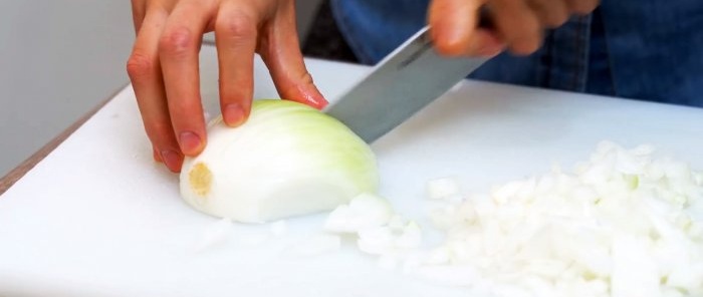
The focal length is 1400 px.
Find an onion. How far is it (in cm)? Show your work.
Pixel: (277, 165)
Edge pixels: (181, 177), (372, 155)
Span in pixels = sqrt((372 - 181)^2 + (177 - 155)^2) = 192 px
True span: about 8.8 cm
Distance from the camera = focal length * true span / span in pixels = 1400 * 8.8 / 192 = 64.2 cm
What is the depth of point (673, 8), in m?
0.79
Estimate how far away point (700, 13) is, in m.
0.79
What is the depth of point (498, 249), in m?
0.61
